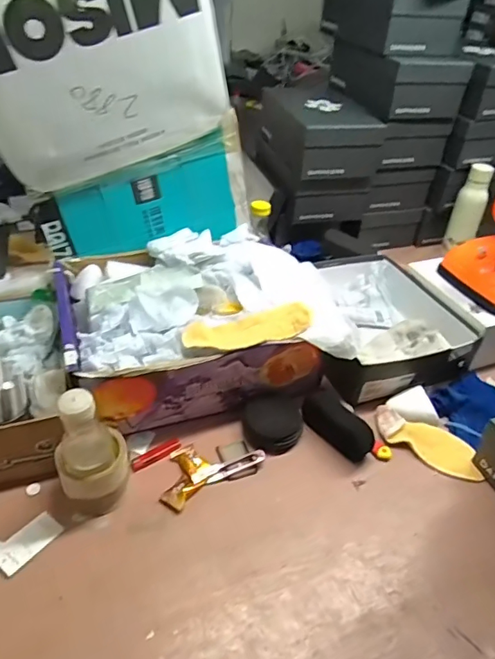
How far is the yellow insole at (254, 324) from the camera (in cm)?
75.8
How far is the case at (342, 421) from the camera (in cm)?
78.0
